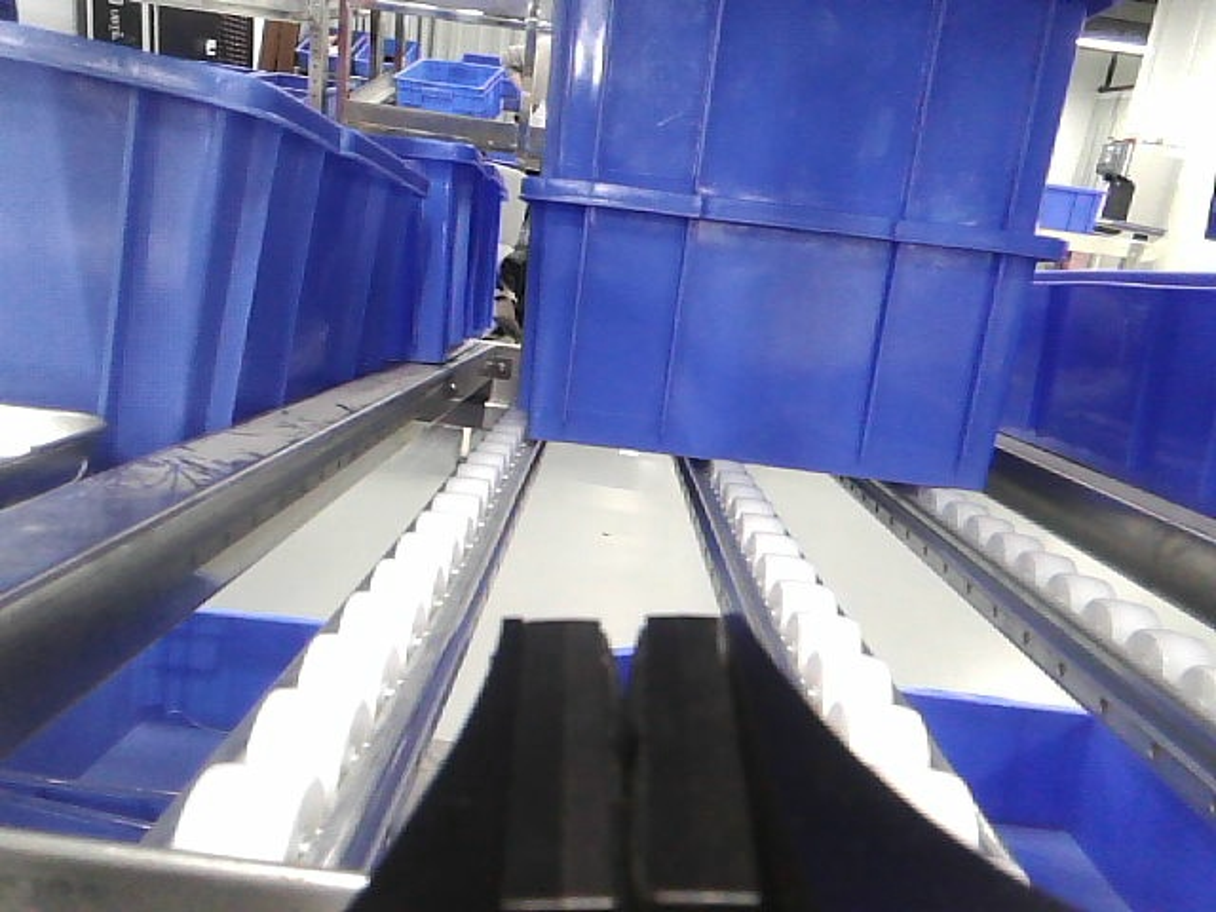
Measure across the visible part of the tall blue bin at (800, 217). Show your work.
Actual size: about 32.3 cm
Edge pixels: (527, 185), (1059, 248)
Apparent size = sqrt((1059 - 527)^2 + (248 - 185)^2) = 536 px
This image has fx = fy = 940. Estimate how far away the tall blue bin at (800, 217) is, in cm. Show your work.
Distance from the camera = focal length * actual size / apparent size = 940 * 32.3 / 536 = 56.6 cm
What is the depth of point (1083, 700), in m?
0.408
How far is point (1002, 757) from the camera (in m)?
1.000
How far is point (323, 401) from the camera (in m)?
0.557
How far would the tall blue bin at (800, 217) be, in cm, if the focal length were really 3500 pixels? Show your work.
Distance from the camera = focal length * actual size / apparent size = 3500 * 32.3 / 536 = 210.9 cm
